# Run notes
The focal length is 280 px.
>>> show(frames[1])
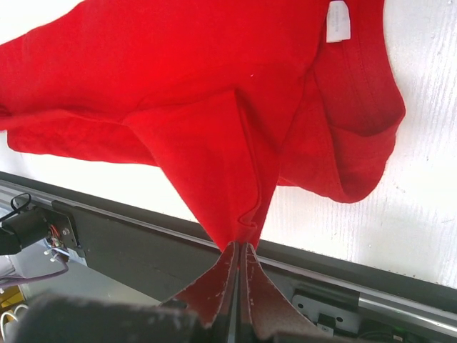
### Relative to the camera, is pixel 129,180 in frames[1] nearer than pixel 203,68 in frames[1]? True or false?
False

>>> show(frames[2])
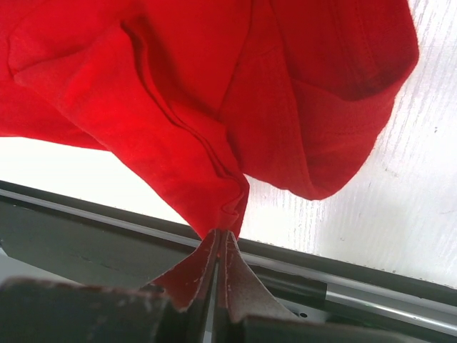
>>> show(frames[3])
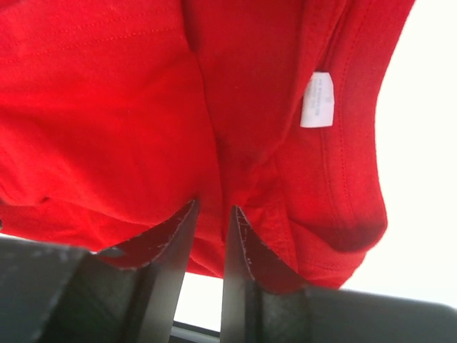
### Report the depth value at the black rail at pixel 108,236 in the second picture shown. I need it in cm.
32.6

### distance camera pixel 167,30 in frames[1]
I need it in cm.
26.3

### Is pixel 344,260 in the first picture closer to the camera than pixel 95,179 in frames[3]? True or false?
False

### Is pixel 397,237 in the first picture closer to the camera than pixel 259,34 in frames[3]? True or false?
False

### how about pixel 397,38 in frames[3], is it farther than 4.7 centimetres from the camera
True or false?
True

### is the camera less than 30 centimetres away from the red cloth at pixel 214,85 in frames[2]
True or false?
True

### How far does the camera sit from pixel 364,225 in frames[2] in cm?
20.6

